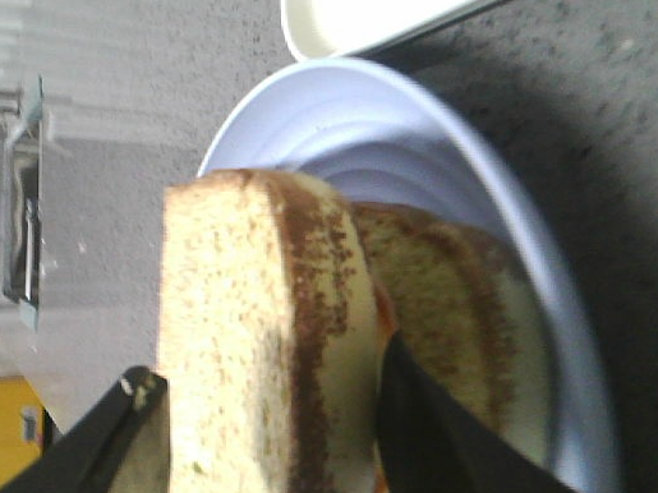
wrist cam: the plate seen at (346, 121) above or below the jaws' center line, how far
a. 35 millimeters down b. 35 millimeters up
b.
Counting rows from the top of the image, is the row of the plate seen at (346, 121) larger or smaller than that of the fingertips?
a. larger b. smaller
b.
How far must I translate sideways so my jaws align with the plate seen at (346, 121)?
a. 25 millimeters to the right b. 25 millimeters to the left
a.
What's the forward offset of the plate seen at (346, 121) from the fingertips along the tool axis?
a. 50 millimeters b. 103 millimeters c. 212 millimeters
b.
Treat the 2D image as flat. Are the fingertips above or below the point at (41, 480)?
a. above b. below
a.
